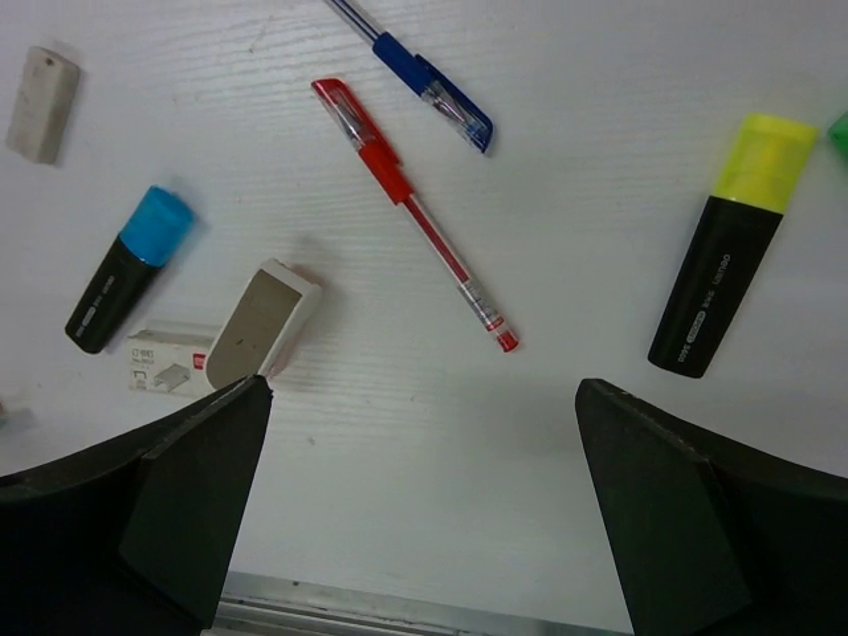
| hand lateral shift for the blue-capped marker at <160, 224> (mm) | left by 127 |
| the red pen at <339, 102> side relative to gripper (left/right) | left |
| fingertip distance (the blue pen at <414, 69>) (mm) | 142 |
| fingertip plane to the red pen at <339, 102> (mm) | 138 |
